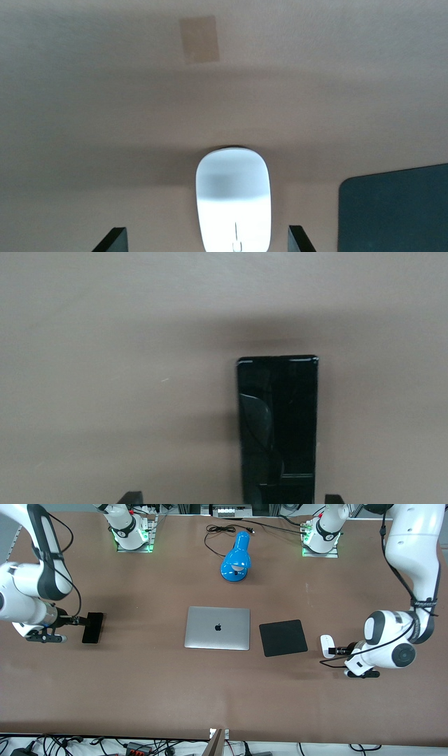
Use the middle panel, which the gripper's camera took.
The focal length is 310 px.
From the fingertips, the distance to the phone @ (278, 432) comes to 127 millimeters.
